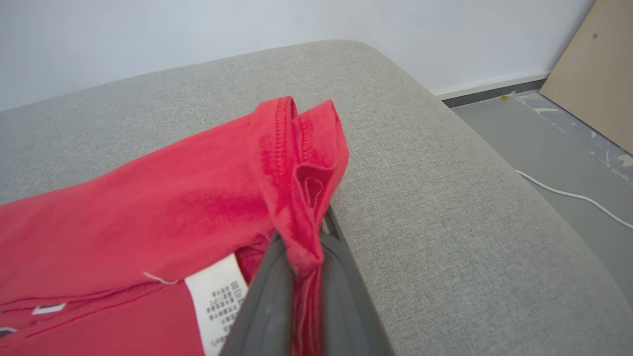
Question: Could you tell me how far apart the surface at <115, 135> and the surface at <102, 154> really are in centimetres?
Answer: 2.9 cm

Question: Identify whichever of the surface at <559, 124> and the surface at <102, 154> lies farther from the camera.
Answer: The surface at <559, 124>.

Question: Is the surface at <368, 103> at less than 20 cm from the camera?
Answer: no

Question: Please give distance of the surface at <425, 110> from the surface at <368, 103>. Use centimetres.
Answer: Roughly 5.9 cm.

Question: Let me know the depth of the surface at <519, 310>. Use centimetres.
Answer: Maybe 12.9 cm.

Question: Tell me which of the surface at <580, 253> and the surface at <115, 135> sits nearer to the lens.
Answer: The surface at <580, 253> is in front.

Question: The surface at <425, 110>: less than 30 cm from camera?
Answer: yes

